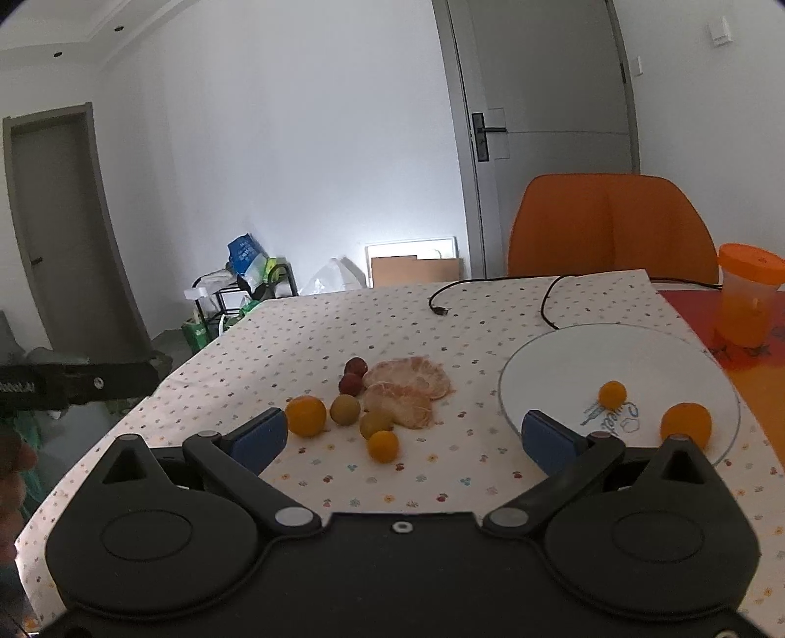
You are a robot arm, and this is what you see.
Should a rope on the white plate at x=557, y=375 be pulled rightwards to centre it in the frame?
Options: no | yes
no
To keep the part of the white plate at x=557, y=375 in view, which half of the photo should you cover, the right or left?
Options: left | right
left
